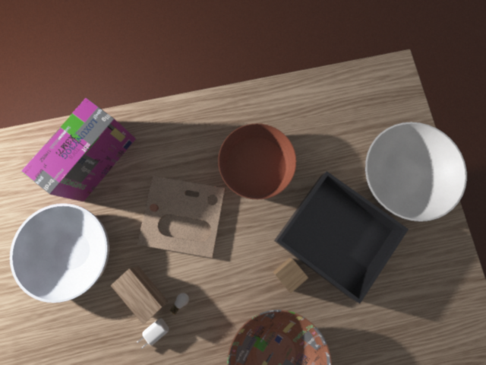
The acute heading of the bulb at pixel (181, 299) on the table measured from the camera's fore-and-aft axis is 39 deg.
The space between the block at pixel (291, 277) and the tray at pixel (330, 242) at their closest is 0.008 m.
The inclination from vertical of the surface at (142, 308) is 90 deg.
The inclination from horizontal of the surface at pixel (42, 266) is 26 deg.
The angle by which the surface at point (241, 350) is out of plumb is 46 deg.
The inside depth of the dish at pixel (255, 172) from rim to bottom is 0.045 m.
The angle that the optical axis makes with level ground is 80 deg.
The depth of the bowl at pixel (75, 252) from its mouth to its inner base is 0.044 m.
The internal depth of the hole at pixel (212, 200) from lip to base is 0.006 m.
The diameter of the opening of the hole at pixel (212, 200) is 0.020 m.
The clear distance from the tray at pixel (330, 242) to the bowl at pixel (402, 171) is 0.006 m.
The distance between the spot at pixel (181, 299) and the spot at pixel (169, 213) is 0.159 m.
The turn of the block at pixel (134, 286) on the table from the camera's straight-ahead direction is 44 deg.
